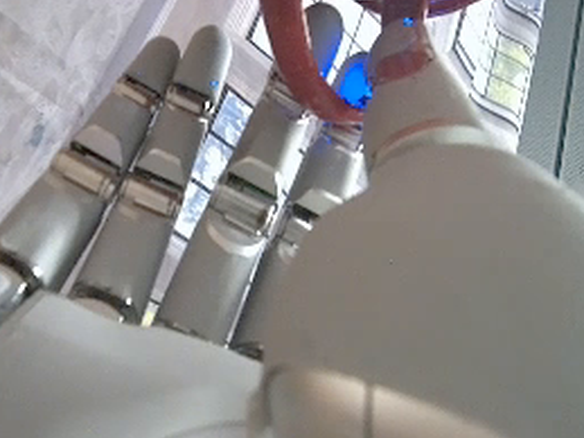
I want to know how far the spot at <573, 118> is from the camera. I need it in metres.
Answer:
1.877
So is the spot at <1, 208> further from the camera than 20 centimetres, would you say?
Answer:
yes
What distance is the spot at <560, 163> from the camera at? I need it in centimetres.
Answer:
183.3
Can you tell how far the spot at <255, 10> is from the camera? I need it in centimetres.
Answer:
59.0
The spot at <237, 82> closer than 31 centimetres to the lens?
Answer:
no
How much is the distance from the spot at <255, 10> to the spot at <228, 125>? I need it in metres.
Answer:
0.142
